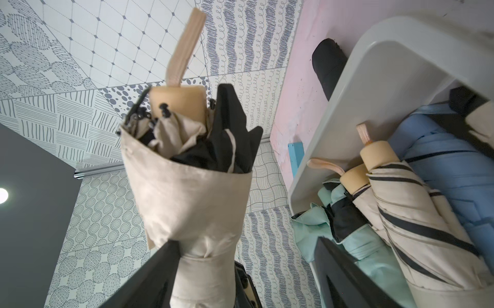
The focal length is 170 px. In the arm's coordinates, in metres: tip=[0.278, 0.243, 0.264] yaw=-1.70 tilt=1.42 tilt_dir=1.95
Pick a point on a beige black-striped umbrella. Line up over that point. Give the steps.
Beige black-striped umbrella: at (448, 277)
Spot straight below the gripper: (245, 249)
Gap right in the image: about 0.035 m
Gap up in the image: about -0.036 m
Image right, in the arm's axes = (cos(yaw), sin(yaw)) = (cos(-1.70), sin(-1.70)) = (-0.129, -0.992)
Image up, in the arm's axes = (-sin(yaw), cos(yaw)) = (0.992, -0.129)
Move = gap right * image right + gap up * image up = 0.035 * (-0.129, -0.992) + (-0.036) * (0.992, -0.129) = (-0.040, -0.030) m
Goal = tip + move = (0.278, 0.243) + (-0.040, -0.030) = (0.238, 0.213) m
Length of the move = sqrt((-0.040)^2 + (-0.030)^2) = 0.050 m
Lined up already (within 0.02 m)? 0.050 >= 0.02, so no
